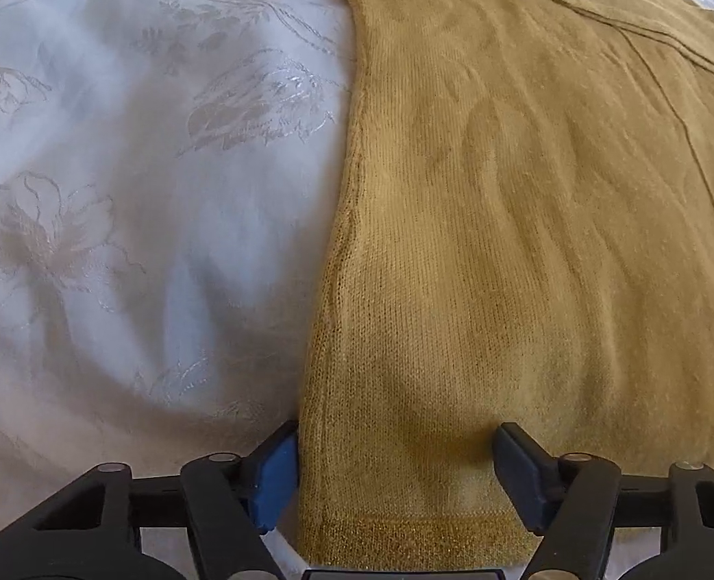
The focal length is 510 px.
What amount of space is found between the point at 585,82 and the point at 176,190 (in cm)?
22.2

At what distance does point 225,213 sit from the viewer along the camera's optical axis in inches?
6.17

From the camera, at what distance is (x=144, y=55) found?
0.631ft

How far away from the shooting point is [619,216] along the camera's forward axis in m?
0.201

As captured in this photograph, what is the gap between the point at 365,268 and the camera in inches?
6.05

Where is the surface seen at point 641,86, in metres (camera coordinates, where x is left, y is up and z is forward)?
(-0.177, 0.133, 0.270)

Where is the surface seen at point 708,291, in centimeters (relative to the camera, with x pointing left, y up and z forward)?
(-15.8, 0.1, 19.2)

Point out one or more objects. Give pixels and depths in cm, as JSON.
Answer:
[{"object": "bed", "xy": [64, 201], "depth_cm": 15.0}, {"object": "sweater", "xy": [578, 243], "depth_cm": 18.7}]

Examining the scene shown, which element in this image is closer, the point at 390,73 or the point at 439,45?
the point at 390,73

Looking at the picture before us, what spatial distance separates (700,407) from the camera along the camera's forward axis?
166 mm

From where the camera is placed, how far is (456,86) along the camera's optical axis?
218 millimetres

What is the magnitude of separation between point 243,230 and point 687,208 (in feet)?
0.706

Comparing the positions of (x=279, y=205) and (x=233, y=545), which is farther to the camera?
(x=279, y=205)

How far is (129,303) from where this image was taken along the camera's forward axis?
0.468ft

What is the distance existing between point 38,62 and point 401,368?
0.203 m

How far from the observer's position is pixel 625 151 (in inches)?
8.89

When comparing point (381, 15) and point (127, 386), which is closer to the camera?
point (127, 386)

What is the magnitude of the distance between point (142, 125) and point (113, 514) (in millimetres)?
145
